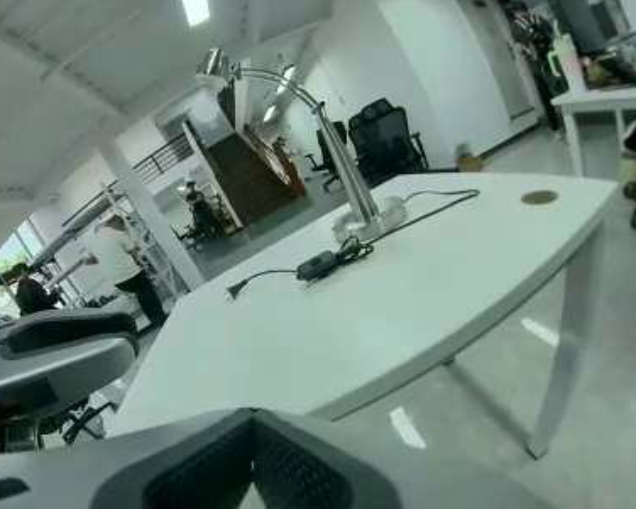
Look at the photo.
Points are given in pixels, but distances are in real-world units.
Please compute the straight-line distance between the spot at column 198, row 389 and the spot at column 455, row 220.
~44.0 centimetres
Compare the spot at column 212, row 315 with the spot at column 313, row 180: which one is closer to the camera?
the spot at column 212, row 315
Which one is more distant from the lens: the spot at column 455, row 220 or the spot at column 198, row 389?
the spot at column 455, row 220
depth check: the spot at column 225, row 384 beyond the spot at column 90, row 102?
no
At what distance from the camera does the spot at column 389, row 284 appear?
~31.8 centimetres
